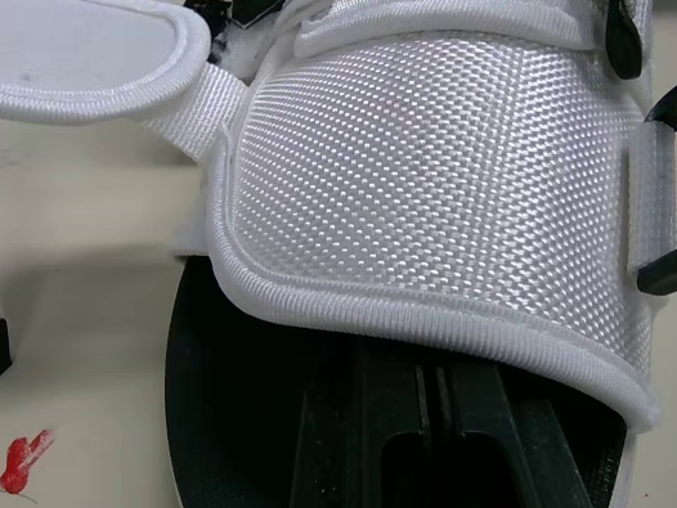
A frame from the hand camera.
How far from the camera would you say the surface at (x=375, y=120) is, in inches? Roughly 3.2 inches
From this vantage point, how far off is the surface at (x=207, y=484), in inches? Roughly 3.7 inches
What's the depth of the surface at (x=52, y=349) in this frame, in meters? Roughly 0.120 meters
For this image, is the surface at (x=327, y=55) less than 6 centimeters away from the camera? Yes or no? No
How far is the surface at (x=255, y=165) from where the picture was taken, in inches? Roughly 3.5 inches
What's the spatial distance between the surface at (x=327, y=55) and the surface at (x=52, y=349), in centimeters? Roughly 9.2 centimeters
